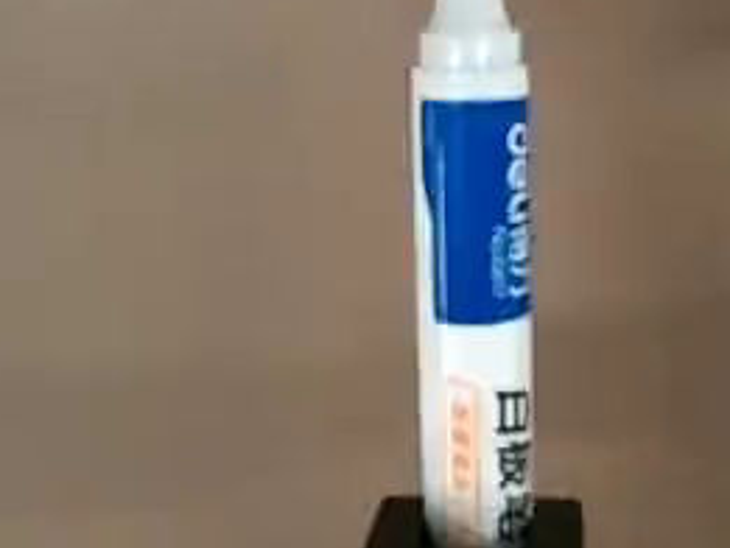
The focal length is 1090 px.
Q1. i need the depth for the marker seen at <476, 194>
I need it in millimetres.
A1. 129

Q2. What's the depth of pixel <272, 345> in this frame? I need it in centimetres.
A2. 24.3

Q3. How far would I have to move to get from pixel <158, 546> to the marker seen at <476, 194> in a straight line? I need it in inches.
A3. 6.4

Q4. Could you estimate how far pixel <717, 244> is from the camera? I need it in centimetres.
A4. 22.0

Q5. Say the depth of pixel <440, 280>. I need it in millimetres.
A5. 133

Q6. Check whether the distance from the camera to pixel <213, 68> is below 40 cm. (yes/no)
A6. Yes

